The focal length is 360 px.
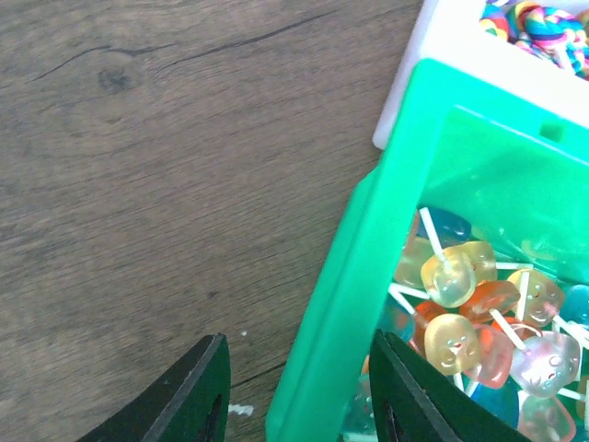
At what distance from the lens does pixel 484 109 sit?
0.097 m

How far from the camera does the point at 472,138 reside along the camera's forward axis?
0.103 metres

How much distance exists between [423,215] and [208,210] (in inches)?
3.45

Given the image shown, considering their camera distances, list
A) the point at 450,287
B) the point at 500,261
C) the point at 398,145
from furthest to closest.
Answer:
the point at 500,261, the point at 450,287, the point at 398,145

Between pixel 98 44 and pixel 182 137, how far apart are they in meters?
0.055

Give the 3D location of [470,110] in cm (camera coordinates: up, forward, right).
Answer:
(3.0, 9.6, 4.6)

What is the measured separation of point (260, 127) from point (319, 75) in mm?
37

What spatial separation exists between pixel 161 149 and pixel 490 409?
16.8 cm

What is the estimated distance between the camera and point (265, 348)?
145mm

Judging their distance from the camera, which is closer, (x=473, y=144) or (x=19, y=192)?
(x=473, y=144)

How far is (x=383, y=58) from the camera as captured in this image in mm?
170

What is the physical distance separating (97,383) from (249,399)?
5.8 cm

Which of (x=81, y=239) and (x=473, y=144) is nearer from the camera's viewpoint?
(x=473, y=144)

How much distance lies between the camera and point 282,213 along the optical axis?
6.05 inches

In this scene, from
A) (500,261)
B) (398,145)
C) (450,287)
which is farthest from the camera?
(500,261)

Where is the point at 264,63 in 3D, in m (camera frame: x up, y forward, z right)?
(0.073, 0.162, -0.015)

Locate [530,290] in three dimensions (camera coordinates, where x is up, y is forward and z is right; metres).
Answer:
(-0.026, 0.142, 0.093)

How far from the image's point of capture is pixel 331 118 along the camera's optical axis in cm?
16.2

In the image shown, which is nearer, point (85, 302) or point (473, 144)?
point (473, 144)

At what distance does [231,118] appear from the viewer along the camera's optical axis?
0.514 ft

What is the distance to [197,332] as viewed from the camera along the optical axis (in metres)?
0.143

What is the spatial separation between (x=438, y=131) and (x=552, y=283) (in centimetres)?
9.6

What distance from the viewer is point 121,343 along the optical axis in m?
0.139
